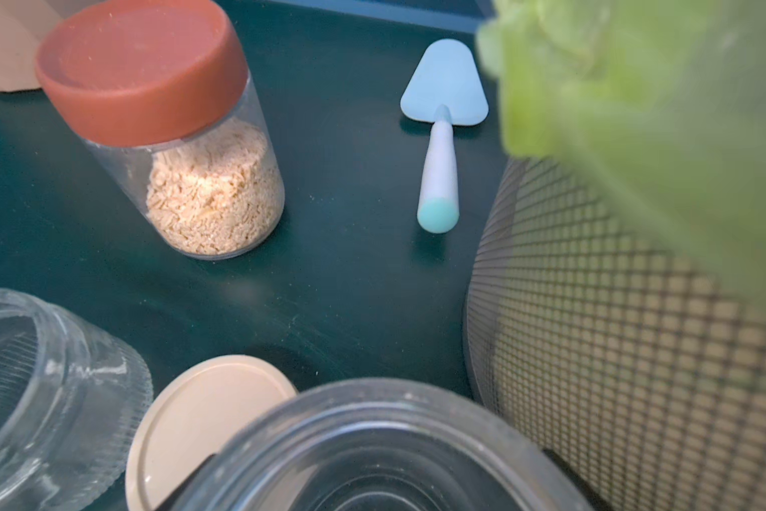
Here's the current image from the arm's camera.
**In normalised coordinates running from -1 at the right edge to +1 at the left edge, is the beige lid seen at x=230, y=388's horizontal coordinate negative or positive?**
Positive.

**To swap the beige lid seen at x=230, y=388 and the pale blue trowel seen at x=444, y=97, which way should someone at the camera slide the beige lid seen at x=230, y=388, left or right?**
Right.

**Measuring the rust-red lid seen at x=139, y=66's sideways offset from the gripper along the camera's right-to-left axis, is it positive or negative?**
Positive.

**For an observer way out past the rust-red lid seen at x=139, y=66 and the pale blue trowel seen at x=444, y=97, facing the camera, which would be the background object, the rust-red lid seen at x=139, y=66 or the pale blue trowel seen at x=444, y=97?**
The rust-red lid.

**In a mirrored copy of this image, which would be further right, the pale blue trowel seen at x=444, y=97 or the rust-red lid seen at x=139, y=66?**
The rust-red lid.

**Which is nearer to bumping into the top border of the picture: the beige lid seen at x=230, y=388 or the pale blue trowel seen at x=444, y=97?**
The pale blue trowel.

